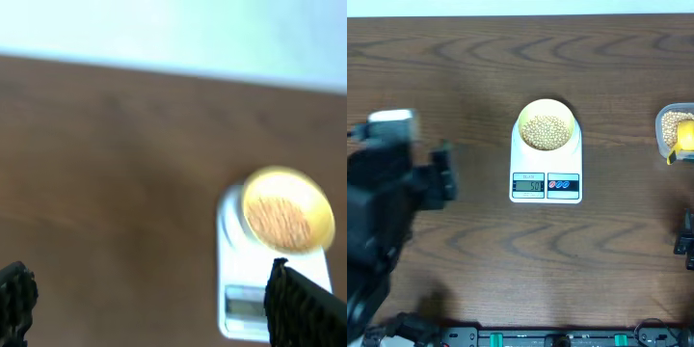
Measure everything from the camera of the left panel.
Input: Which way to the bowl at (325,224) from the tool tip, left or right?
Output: right
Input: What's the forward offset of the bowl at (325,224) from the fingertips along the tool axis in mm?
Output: 264
